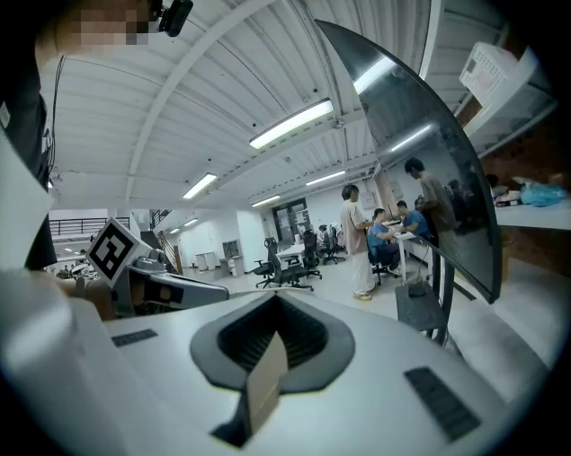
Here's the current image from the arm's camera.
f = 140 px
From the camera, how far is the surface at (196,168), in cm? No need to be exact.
Approximately 234 cm.
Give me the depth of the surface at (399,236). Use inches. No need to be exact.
Approximately 70 in.
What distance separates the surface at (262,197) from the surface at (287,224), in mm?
Approximately 1296 mm.
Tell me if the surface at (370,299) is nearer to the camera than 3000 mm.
Yep.
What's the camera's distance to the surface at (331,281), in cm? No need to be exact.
Approximately 259 cm.
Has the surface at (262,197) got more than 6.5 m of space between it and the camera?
Nope.
